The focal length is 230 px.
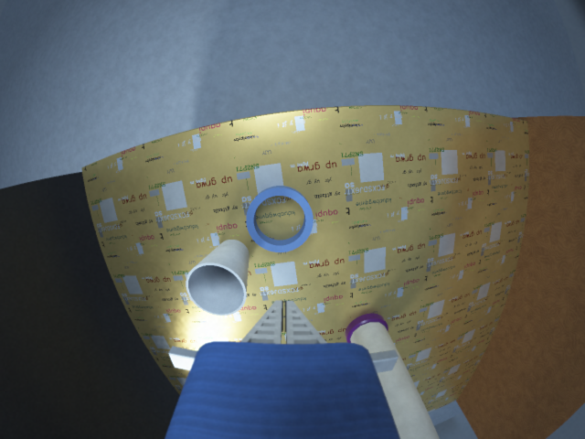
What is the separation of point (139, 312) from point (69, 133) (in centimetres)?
176.7

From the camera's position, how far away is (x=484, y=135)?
12.89 inches

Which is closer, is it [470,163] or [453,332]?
[470,163]

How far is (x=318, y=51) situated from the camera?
3.515 feet

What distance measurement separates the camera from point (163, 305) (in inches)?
15.78

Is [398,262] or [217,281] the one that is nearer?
[217,281]

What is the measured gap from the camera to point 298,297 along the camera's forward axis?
15.75 inches

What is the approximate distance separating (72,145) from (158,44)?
3.258 feet

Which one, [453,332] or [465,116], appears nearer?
[465,116]

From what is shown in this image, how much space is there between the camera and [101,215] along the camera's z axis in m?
0.35

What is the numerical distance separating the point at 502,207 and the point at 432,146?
0.25 m

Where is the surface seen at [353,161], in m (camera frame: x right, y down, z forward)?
(0.093, -0.089, 0.340)

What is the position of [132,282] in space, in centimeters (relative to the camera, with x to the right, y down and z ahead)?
(-32.8, 12.9, 38.6)

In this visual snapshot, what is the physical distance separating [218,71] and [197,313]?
1.25 m

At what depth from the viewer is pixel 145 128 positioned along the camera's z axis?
3.764ft

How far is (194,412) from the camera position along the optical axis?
0.150 ft

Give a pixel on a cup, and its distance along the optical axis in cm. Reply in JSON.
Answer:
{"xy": [219, 282], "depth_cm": 33.5}

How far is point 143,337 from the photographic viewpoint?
42.8 centimetres
